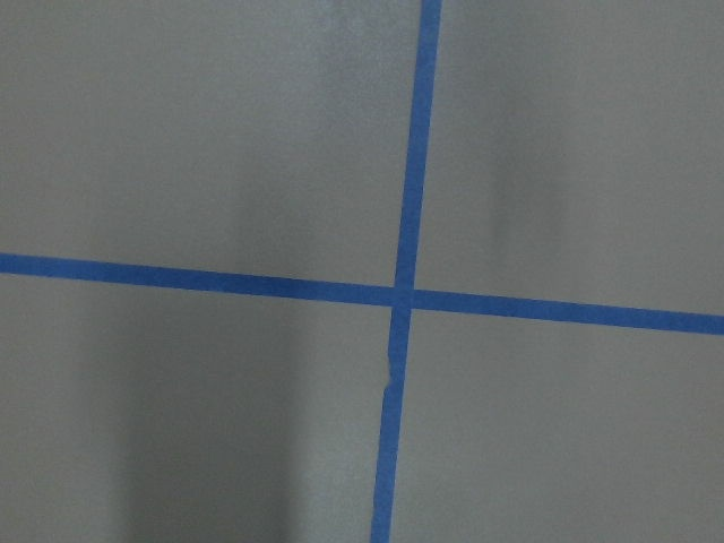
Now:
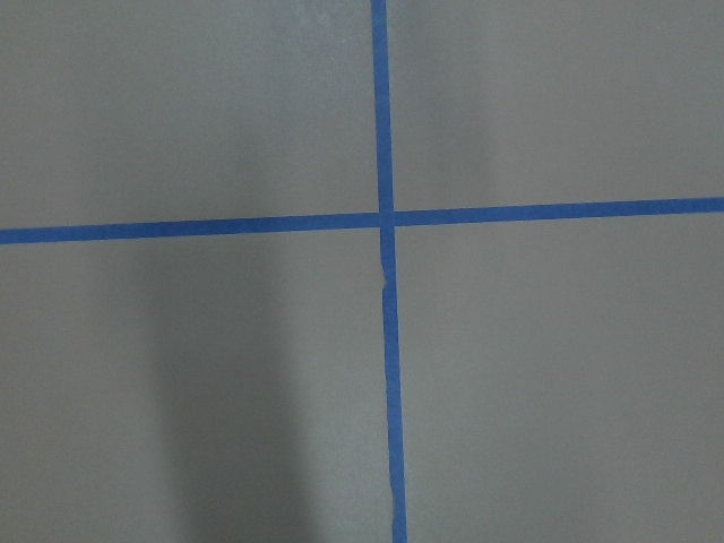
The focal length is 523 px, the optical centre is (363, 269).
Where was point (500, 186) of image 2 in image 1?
[558, 275]
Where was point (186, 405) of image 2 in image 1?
[108, 504]
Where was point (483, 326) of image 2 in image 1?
[510, 454]
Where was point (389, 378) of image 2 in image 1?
[378, 505]
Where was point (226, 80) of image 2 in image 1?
[217, 89]
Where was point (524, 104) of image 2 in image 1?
[604, 172]
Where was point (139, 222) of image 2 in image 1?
[78, 258]
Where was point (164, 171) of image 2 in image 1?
[120, 196]
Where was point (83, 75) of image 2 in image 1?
[31, 56]
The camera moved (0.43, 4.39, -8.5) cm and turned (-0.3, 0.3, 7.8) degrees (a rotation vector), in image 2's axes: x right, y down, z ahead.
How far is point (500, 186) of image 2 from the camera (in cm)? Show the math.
Same point in image 1: (558, 275)
Lens distortion: small
With the camera's turn undone = (558, 275) rotated by (0.3, -0.3, -7.8) degrees = (554, 246)
Parallax in y = 246 - 186 = 60 px
Pixels from centre = 246 - 269 = -23 px
Depth = (focal length * move down - pixels from centre * move ahead) / parallax = (523 * 4.39 - (-23) * (-8.5)) / 60 = (2295.97 - 195.5) / 60 = 2100.47 / 60 = 35.0 cm
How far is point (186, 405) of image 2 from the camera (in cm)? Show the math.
Same point in image 1: (108, 504)
Lens distortion: small
With the camera's turn undone = (108, 504) rotated by (0.3, -0.3, -7.8) degrees = (139, 534)
Parallax in y = 534 - 405 = 129 px
Pixels from centre = 534 - 269 = 265 px
Depth = (focal length * move down - pixels from centre * move ahead) / parallax = (523 * 4.39 - 265 * (-8.5)) / 129 = (2295.97 - (-2252.5)) / 129 = 4548.47 / 129 = 35.3 cm
